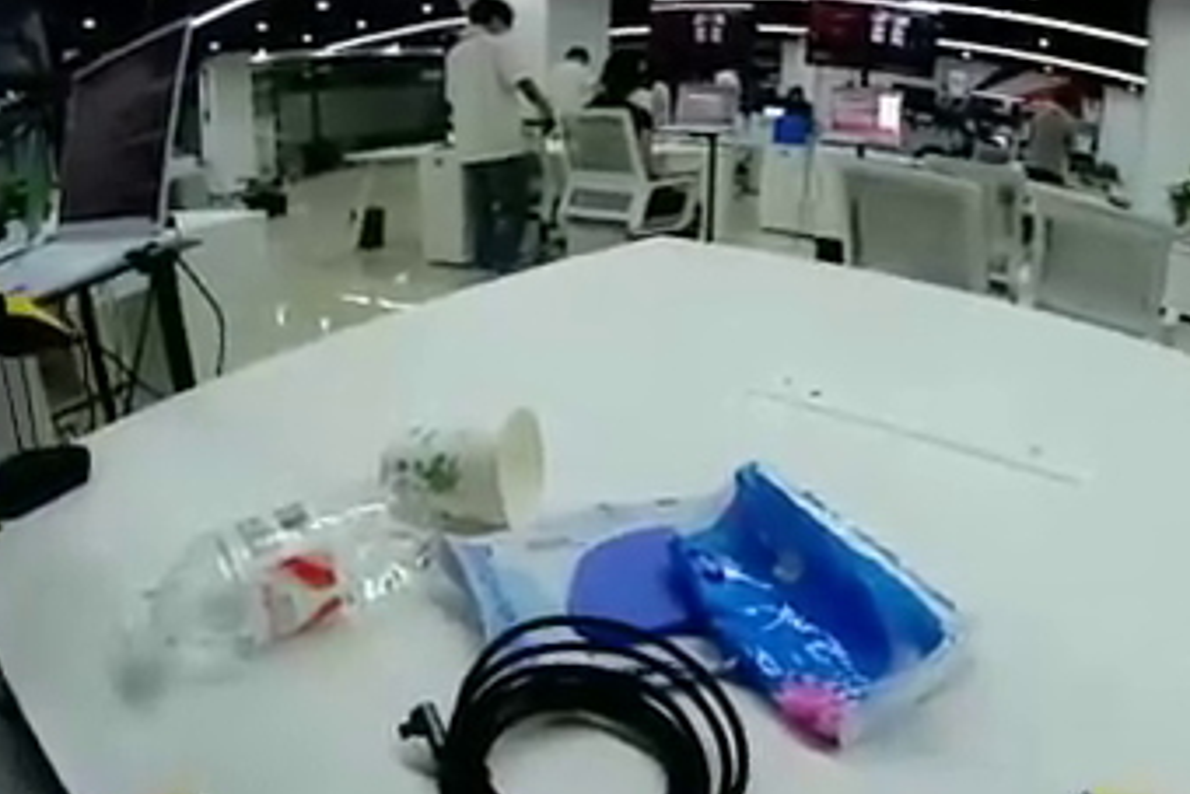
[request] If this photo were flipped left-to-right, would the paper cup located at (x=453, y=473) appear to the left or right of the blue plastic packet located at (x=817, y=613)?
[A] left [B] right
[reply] [B] right
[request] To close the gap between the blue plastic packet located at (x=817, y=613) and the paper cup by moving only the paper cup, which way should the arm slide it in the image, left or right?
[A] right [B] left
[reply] [A] right
